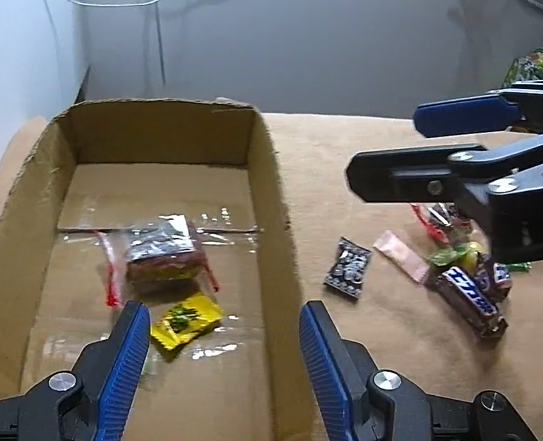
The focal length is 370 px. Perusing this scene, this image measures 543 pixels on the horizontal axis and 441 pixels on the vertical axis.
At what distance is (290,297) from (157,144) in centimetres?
18.1

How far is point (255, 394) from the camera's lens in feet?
0.66

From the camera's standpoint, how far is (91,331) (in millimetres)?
207

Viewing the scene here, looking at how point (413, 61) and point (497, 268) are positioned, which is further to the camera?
point (413, 61)

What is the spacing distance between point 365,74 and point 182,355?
31.31 inches

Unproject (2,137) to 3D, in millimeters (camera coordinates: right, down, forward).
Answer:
(-271, -85, 301)

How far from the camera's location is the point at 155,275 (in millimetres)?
221

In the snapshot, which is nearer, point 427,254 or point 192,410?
point 192,410

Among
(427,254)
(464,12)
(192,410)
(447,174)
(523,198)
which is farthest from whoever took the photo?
(464,12)

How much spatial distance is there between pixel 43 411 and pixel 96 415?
1.2 centimetres

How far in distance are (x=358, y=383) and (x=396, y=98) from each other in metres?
0.93

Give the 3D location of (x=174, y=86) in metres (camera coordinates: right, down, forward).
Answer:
(-0.207, -0.292, 0.753)

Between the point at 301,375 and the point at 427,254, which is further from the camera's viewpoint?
the point at 427,254

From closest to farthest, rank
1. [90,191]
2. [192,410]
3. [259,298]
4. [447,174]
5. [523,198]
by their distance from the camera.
[523,198]
[447,174]
[192,410]
[259,298]
[90,191]

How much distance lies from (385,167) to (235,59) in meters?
0.70

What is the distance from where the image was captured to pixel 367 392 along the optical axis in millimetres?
79

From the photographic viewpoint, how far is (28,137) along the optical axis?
1.068ft

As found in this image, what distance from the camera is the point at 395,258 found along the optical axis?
0.952 ft

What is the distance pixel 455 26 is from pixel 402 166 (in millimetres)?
874

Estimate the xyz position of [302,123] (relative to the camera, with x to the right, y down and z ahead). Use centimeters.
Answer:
(3.4, -10.3, 39.0)

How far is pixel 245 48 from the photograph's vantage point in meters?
0.72

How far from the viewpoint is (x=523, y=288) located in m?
0.30

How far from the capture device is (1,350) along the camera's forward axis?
0.16 m
